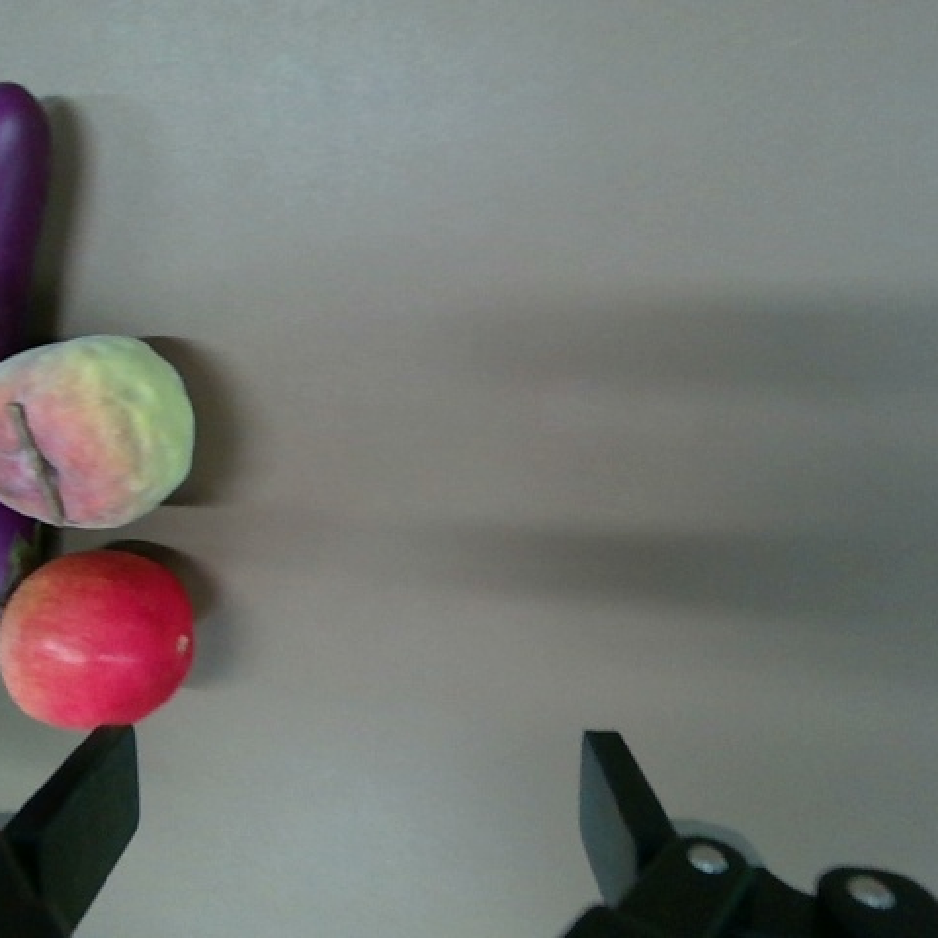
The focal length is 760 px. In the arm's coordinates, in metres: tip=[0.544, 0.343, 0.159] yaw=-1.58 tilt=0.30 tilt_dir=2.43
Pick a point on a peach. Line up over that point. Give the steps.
Peach: at (79, 421)
Going straight down, the gripper lands at: (460, 487)
Offset right in the image ≈ -0.124 m
Offset up in the image ≈ 0.042 m
Image right, in the arm's axes = (cos(yaw), sin(yaw)) = (cos(-1.58), sin(-1.58)) = (-0.009, -1.000)
Image up, in the arm's axes = (-sin(yaw), cos(yaw)) = (1.000, -0.009)
Move = offset right × image right + offset up × image up = -0.124 × (-0.009, -1.000) + 0.042 × (1.000, -0.009) = (0.043, 0.124) m
Goal = tip + move = (0.544, 0.343) + (0.043, 0.124) = (0.587, 0.467) m
Distance to move = √(0.043² + 0.124²) = 0.131 m
Lined up before the move (within 0.02 m)? 0.131 ≥ 0.02, so no
